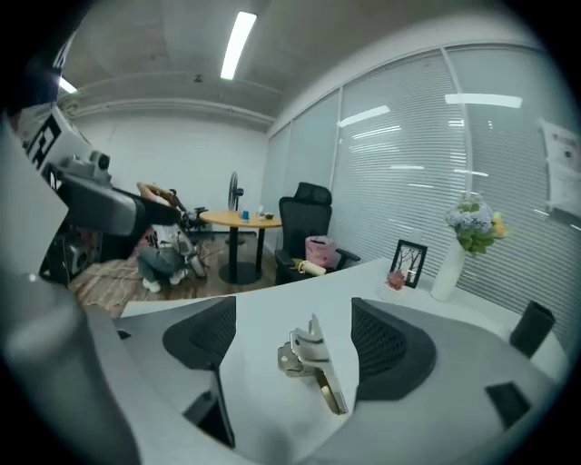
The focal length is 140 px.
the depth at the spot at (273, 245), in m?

2.462

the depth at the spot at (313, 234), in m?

1.203

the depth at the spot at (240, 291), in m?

1.335

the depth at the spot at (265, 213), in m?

1.577

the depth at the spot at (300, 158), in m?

1.757

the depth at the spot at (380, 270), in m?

0.504

